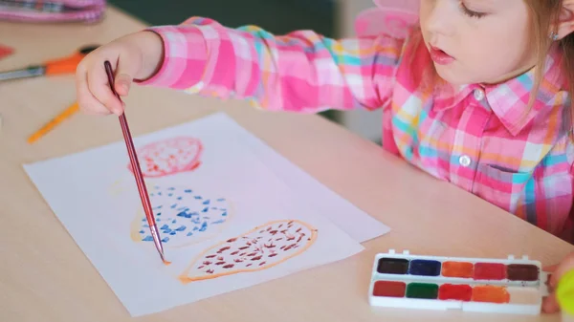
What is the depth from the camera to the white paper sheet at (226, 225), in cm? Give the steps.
Edge pixels: (23, 167), (386, 230)
Actual span across the line of sight ≈ 39.1 cm
Span in pixels = √((386 − 23)² + (230 − 167)²) = 368 px
Focal length ≈ 790 px
Distance from the camera = focal length × actual span ÷ span in pixels = 790 × 39.1 ÷ 368 = 83.9 cm
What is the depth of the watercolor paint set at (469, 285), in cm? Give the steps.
Edge pixels: (371, 277), (546, 286)
Actual span across the line of sight ≈ 15.5 cm
Span in pixels = √((546 − 371)² + (286 − 277)²) = 175 px
Distance from the camera = focal length × actual span ÷ span in pixels = 790 × 15.5 ÷ 175 = 70.0 cm
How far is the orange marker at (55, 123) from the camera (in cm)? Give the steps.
Edge pixels: (28, 142), (78, 105)
Actual span across the line of sight ≈ 8.3 cm
Span in pixels = √((78 − 28)² + (142 − 105)²) = 62 px
Distance from the camera = focal length × actual span ÷ span in pixels = 790 × 8.3 ÷ 62 = 105.8 cm
